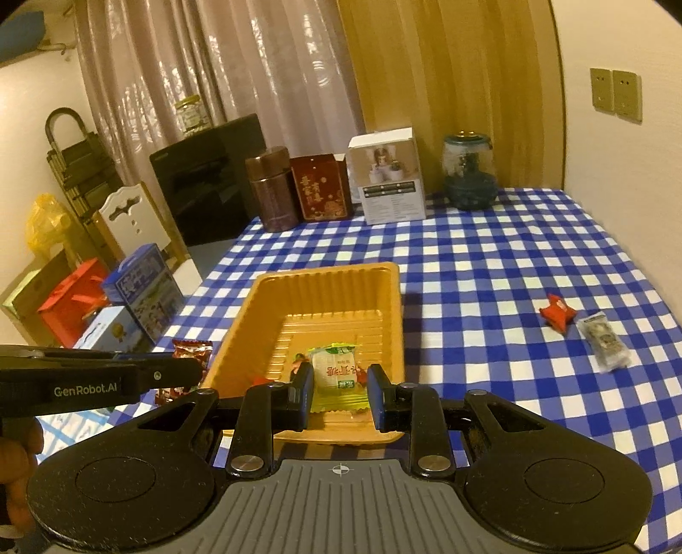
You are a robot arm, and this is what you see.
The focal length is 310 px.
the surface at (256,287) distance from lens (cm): 46.0
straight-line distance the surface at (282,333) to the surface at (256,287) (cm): 7.9
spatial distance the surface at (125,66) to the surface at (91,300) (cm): 154.4
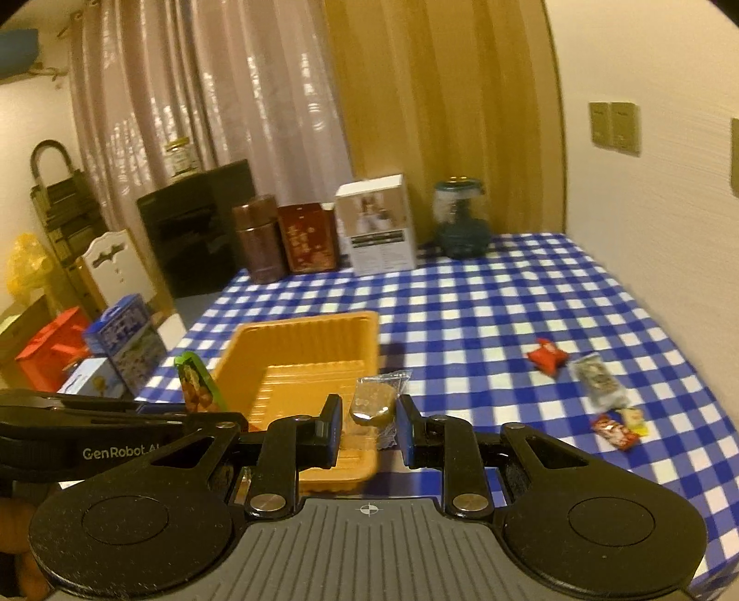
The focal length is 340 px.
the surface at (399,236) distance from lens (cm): 68.1
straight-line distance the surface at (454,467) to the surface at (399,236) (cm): 64.4
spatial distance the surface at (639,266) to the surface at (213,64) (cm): 188.4
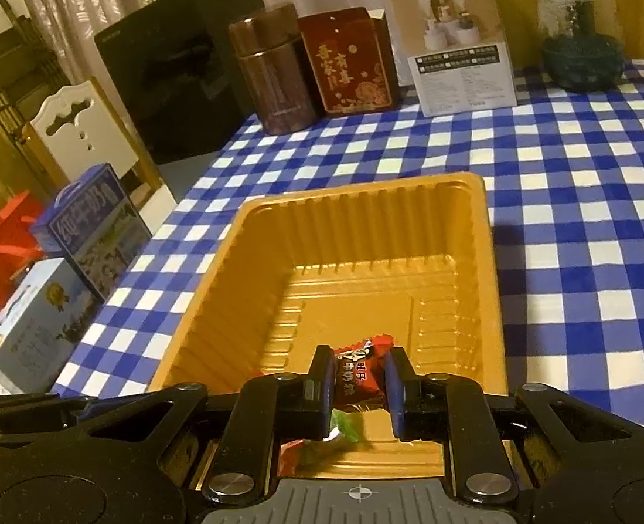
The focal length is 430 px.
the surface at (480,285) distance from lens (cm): 24.7
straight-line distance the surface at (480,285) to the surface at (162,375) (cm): 20.8
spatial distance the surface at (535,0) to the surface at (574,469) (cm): 68.8
